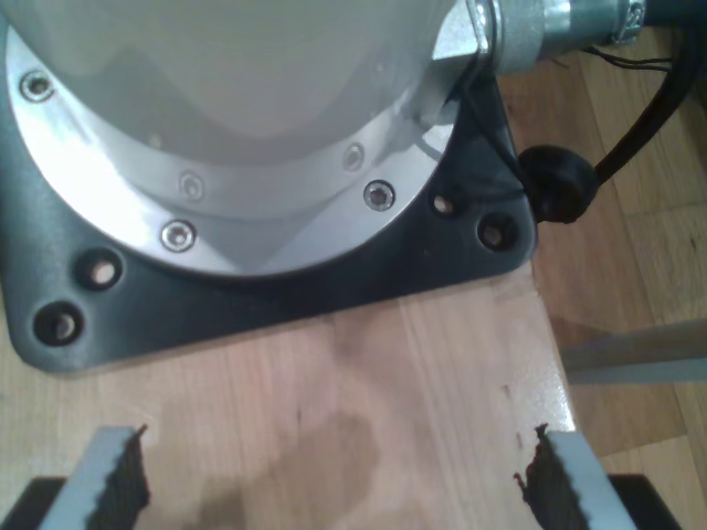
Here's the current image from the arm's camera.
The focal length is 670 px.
Could you estimate how far the dark plate near (x=330, y=287) is from the camera?
A) 1410 mm
B) 717 mm
C) 365 mm
D) 186 mm
D
which is nearer, the surface at (x=48, y=258) or the surface at (x=668, y=285)
A) the surface at (x=668, y=285)
B) the surface at (x=48, y=258)
B
How far away does the surface at (x=249, y=234) sit from the point where this was shot?
A) 175 mm
B) 437 mm
C) 277 mm
D) 111 mm
A
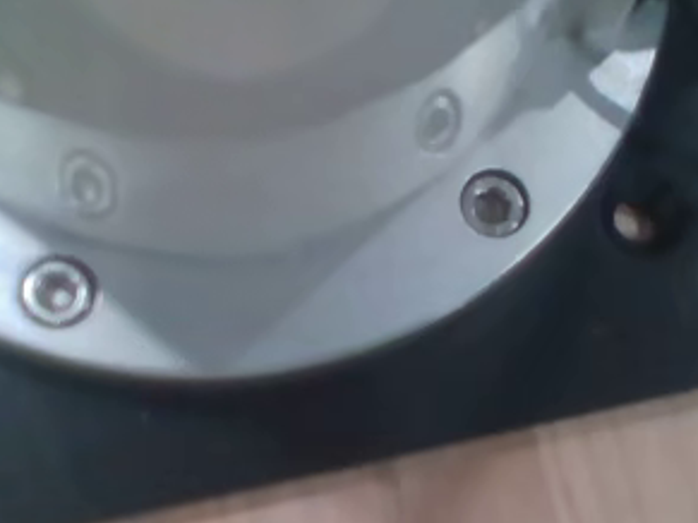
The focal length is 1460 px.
Could you estimate how far the surface at (x=411, y=94) is from the camera?
A) 242 mm
B) 150 mm
C) 93 mm
B
which is nearer, the surface at (x=169, y=13) or the surface at (x=603, y=413)
A) the surface at (x=603, y=413)
B) the surface at (x=169, y=13)
B
How far away does the surface at (x=620, y=502) sit from the point where this was shot?
A) 285 mm
B) 189 mm
B
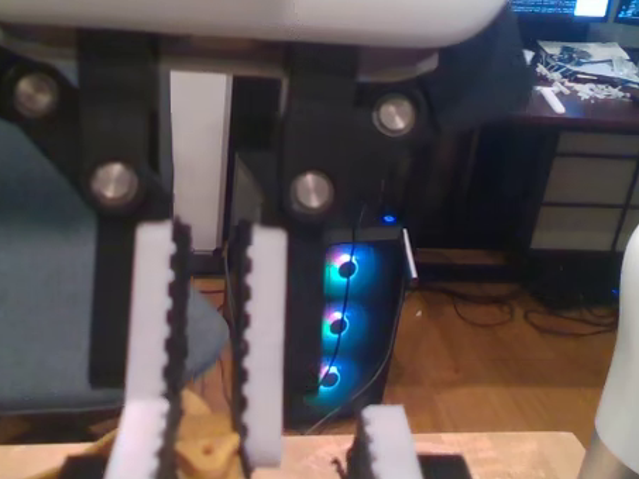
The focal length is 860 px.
Could you estimate how far the surface at (x=112, y=31) is from the camera?
A) 603 mm
B) 277 mm
C) 128 mm
D) 1310 mm
C
which is nearer, the surface at (x=490, y=137) or the surface at (x=404, y=123)
A) the surface at (x=404, y=123)
B) the surface at (x=490, y=137)
A
How far away does the surface at (x=524, y=359) sit from the point where this was shot?
A) 4211 mm
B) 2169 mm
B
